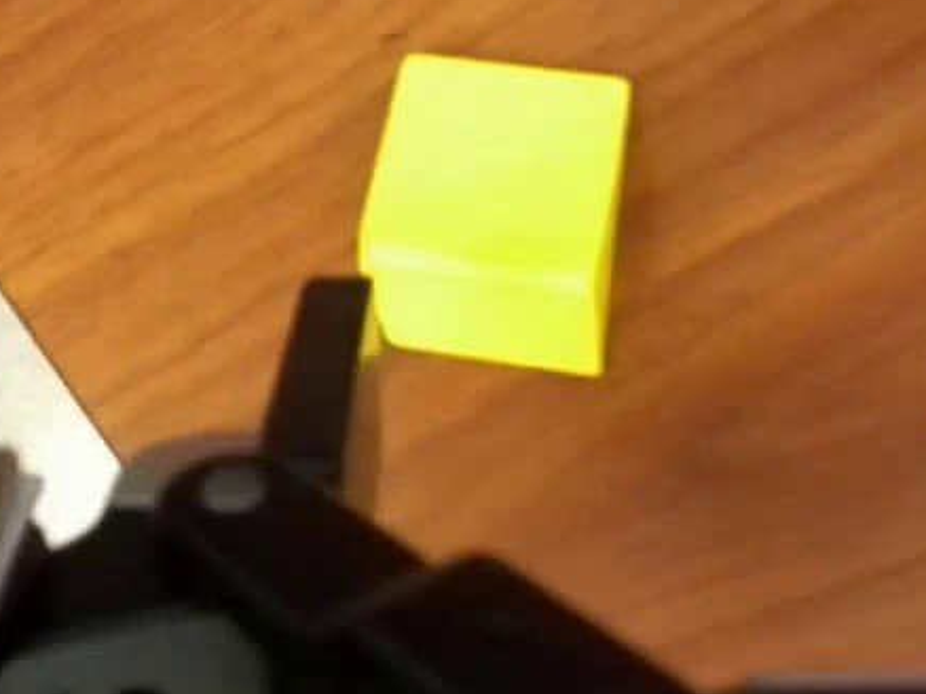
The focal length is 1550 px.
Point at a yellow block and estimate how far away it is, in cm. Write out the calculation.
Pixel: (499, 216)
Endpoints: (473, 361), (507, 64)
Span in pixels = sqrt((507 - 473)^2 + (361 - 64)^2) = 299 px
True span: about 3.7 cm
Depth = focal length * true span / span in pixels = 1550 * 3.7 / 299 = 19.2 cm
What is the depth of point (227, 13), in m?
0.20
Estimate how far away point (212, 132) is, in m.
0.21
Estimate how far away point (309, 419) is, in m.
0.13
